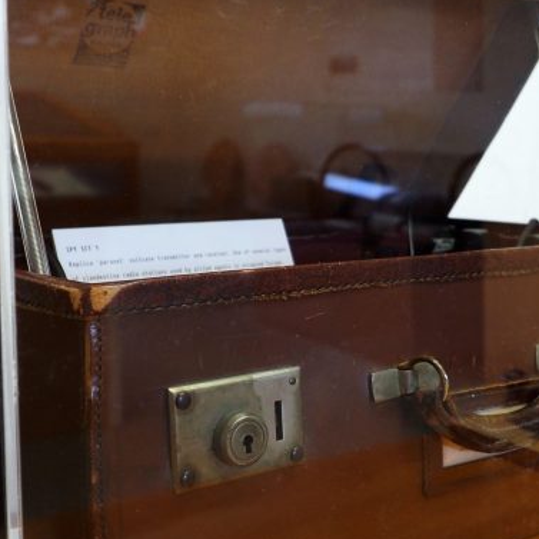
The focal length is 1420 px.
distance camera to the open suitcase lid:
732 millimeters
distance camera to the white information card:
727 millimeters
